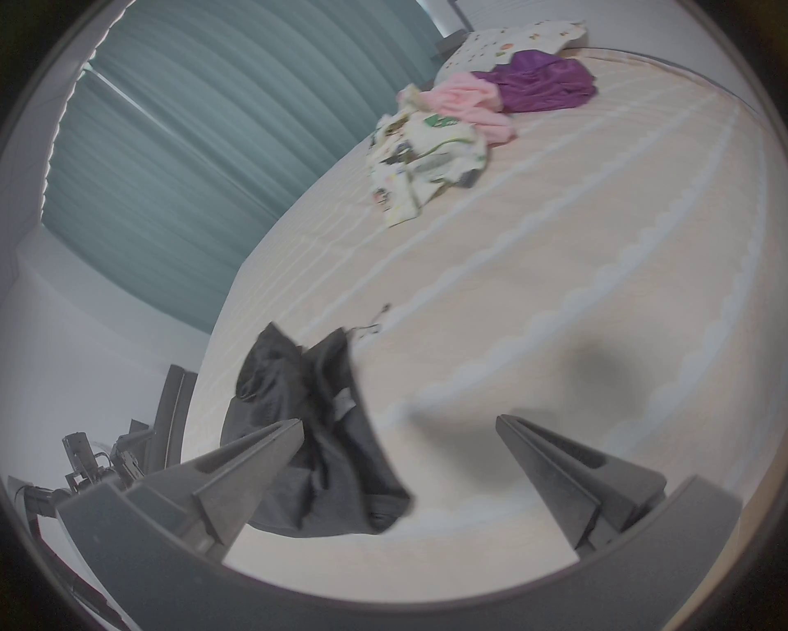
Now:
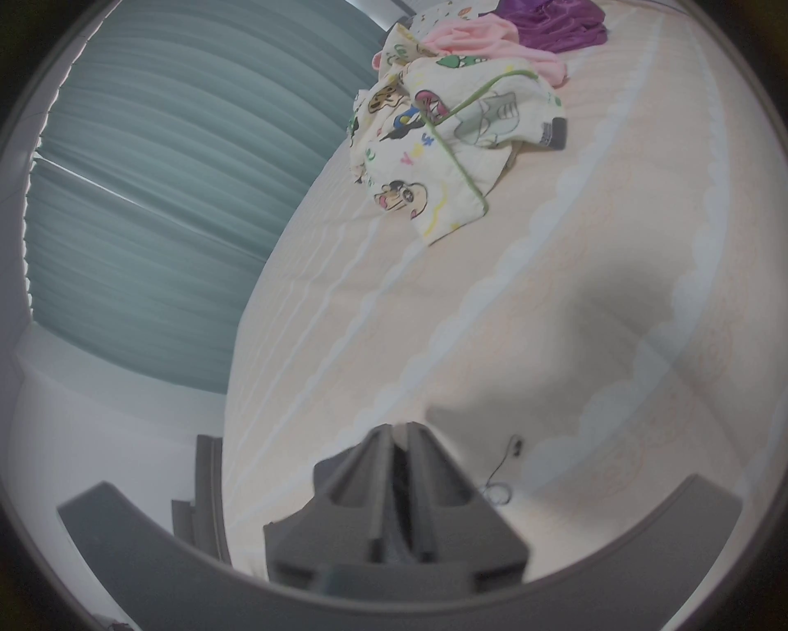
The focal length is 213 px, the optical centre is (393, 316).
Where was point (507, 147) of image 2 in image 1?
[441, 182]
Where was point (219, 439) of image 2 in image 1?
[193, 374]
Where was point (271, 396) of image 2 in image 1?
[267, 311]
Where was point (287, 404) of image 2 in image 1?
[280, 312]
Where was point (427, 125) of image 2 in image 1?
[404, 162]
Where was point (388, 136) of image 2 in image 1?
[386, 159]
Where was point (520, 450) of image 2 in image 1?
[388, 309]
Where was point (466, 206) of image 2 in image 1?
[407, 211]
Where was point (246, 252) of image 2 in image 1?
[258, 201]
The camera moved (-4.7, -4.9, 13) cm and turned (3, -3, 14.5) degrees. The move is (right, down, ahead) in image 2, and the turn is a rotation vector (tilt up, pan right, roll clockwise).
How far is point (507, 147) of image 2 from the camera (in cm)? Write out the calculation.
In image 1: (441, 182)
Lens distortion: too large to triangulate
Depth: about 10.6 cm
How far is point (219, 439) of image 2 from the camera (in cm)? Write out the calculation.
In image 1: (193, 374)
Lens distortion: too large to triangulate
Depth: about 149.9 cm
